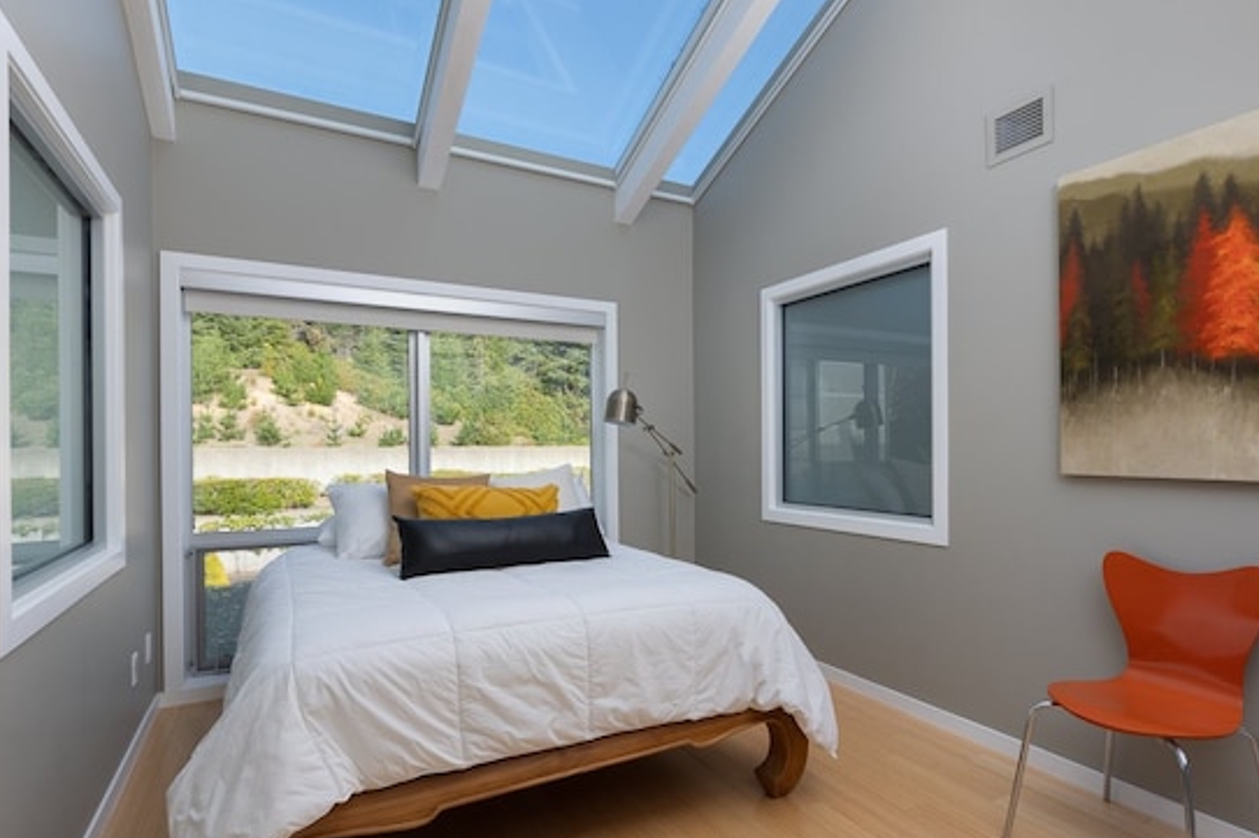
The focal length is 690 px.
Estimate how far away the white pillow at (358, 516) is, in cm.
297.8
